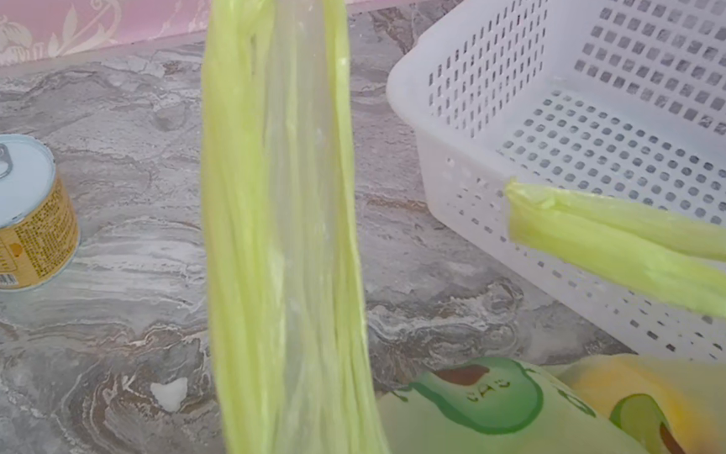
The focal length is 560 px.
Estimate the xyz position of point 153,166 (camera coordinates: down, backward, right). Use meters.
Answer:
(-0.043, -0.412, -0.162)

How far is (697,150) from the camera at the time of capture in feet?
1.557

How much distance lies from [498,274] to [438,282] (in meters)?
0.040

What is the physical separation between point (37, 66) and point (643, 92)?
51.0 centimetres

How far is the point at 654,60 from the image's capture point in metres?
0.472

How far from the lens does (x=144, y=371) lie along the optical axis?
0.321 meters

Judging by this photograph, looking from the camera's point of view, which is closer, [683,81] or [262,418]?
[262,418]

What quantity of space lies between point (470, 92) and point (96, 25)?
0.350 metres

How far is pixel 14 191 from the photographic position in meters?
0.308

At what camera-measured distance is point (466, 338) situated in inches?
14.27

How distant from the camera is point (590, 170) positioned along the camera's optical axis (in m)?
0.449

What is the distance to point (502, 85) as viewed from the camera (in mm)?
451

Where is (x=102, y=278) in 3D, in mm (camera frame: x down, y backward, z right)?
(32, -351, -172)

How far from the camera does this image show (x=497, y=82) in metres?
0.444

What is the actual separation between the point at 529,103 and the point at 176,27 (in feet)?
1.089

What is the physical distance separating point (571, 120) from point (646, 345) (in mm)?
188

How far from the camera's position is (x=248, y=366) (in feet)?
0.302

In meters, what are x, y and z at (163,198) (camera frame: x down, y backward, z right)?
(-0.019, -0.395, -0.147)

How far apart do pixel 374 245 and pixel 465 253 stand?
60 millimetres
